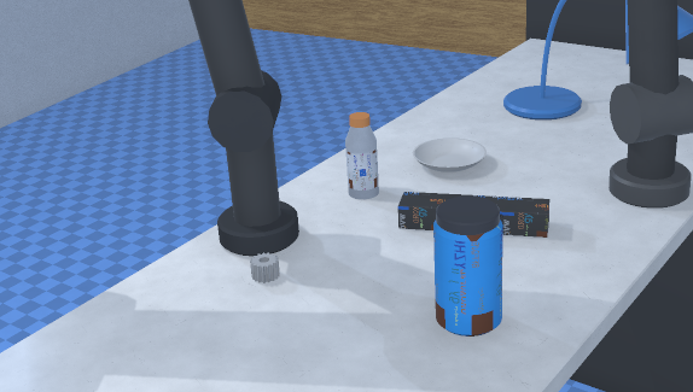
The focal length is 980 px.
**Tell me the distance from the viewpoint to pixel (667, 191).**
~1.37 m

**Tell me the distance from the viewpoint to the gear at (265, 268).**
~1.25 m

**Tell me the distance from the viewpoint to the bowl at (449, 154).**
~1.58 m

**Tell me the distance from the viewpoint to the bottle at (361, 158).**
~1.43 m

**Tell me the distance from the viewpoint to pixel (671, 105).**
~1.33 m

